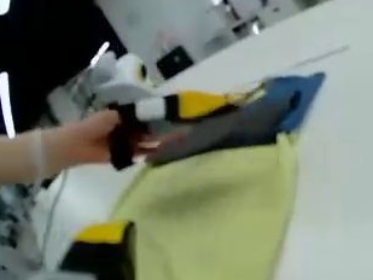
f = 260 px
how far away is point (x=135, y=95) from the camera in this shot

Around 12.8 in

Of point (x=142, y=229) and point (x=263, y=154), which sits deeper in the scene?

Point (x=142, y=229)

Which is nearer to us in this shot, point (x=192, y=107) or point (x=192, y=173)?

Point (x=192, y=107)

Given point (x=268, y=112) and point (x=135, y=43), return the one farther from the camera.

Point (x=135, y=43)

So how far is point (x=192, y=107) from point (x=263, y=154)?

Around 4.1 in

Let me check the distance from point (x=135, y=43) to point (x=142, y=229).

Around 129.7 in

